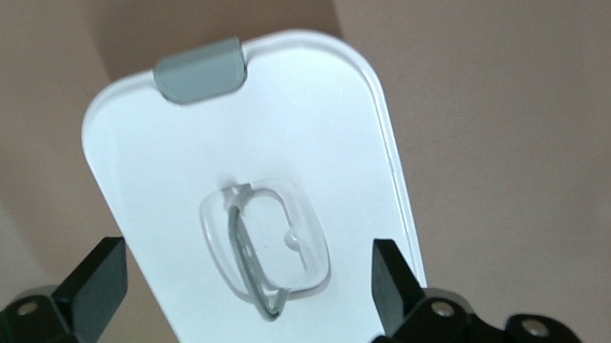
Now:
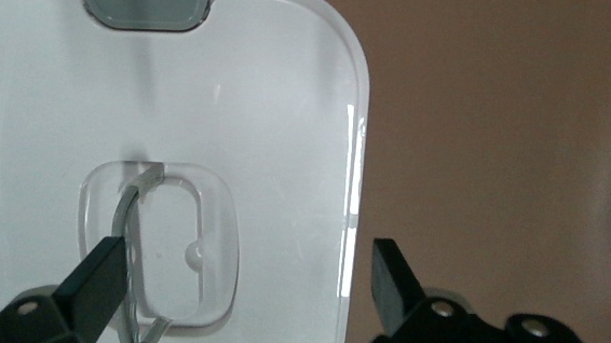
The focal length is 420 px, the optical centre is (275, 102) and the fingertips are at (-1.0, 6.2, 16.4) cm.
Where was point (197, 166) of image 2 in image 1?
[273, 179]
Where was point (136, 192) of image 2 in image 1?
[236, 209]
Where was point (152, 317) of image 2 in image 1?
[275, 289]
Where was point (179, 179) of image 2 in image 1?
[264, 190]
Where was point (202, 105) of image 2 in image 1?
[263, 137]
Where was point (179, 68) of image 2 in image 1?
[239, 117]
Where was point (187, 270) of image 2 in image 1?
[289, 251]
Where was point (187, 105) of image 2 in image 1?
[252, 140]
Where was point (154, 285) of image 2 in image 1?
[269, 267]
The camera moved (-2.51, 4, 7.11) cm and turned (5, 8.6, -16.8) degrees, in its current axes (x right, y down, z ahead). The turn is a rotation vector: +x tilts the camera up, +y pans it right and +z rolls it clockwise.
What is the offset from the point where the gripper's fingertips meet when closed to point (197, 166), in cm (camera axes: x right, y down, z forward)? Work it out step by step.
Same point in image 1: (273, 179)
Lens distortion: small
With the camera's turn undone = (273, 179) rotated by (-5, -8.6, 16.8) degrees = (181, 205)
Parallax in y = 205 - 166 = 39 px
Pixels from centre = 205 - 102 = 103 px
Depth = (focal length × move down - pixels from centre × move ahead) / parallax = (420 × 4 - 103 × 7.11) / 39 = (1680 - 732.33) / 39 = 947.67 / 39 = 24.3 cm
Right of the camera = (x - centre x) × depth / focal length = (197 - 275) × 24.3 / 420 = -4.5 cm
Down from the camera = (y - centre y) × depth / focal length = (166 - 102) × 24.3 / 420 = 3.7 cm
Offset = (right, down, depth) - fingertips = (-4.5, 3.7, 24.3) - (-1.0, 6.2, 16.4) = (-3.5, -2.5, 7.9) cm
Is that point where the fingertips would close? no
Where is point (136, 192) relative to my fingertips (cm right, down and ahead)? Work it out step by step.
Same point in image 1: (236, 209)
Lens distortion: small
With the camera's turn undone = (236, 209) rotated by (-5, -8.6, 16.8) degrees = (133, 226)
Parallax in y = 226 - 192 = 34 px
Pixels from centre = 226 - 102 = 124 px
Depth = (focal length × move down - pixels from centre × move ahead) / parallax = (420 × 4 - 124 × 7.11) / 34 = (1680 - 881.64) / 34 = 798.36 / 34 = 23.5 cm
Right of the camera = (x - centre x) × depth / focal length = (136 - 275) × 23.5 / 420 = -7.8 cm
Down from the camera = (y - centre y) × depth / focal length = (192 - 102) × 23.5 / 420 = 5.0 cm
Offset = (right, down, depth) - fingertips = (-7.8, 5.0, 23.5) - (-1.0, 6.2, 16.4) = (-6.8, -1.2, 7.1) cm
Is that point where the fingertips would close? no
